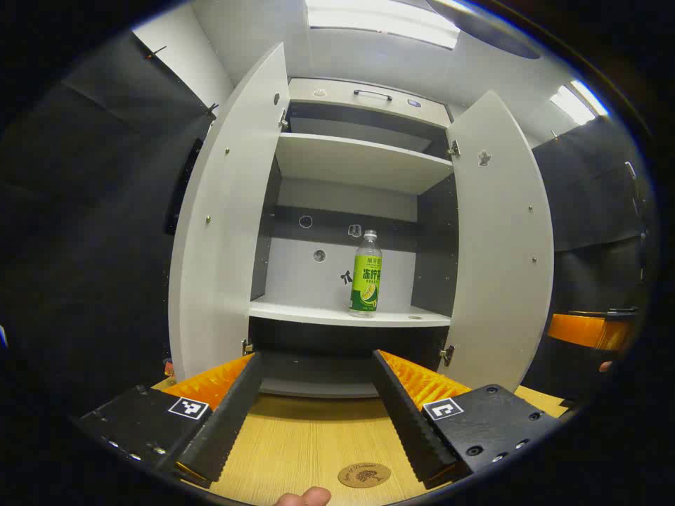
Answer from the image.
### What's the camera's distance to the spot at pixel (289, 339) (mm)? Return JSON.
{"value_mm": 659}

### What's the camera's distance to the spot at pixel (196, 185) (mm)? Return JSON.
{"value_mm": 156}

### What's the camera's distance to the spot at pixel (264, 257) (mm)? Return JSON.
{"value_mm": 579}

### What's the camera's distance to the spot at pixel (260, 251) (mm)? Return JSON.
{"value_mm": 517}

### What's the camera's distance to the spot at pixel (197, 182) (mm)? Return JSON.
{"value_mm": 156}

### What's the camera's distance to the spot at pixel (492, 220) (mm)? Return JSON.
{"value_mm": 375}

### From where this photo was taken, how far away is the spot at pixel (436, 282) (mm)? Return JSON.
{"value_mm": 585}

